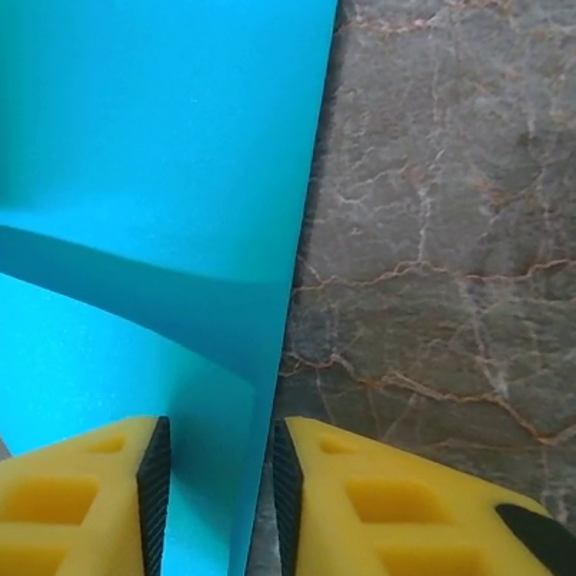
1. From the wrist camera, does the paper at (x=116, y=80) show up left or right of the gripper?
Going by the photo, left.
2. In the approach direction, what's the distance between the fingertips and the paper at (x=116, y=80), in centimetres?
The paper at (x=116, y=80): 4.7 centimetres.
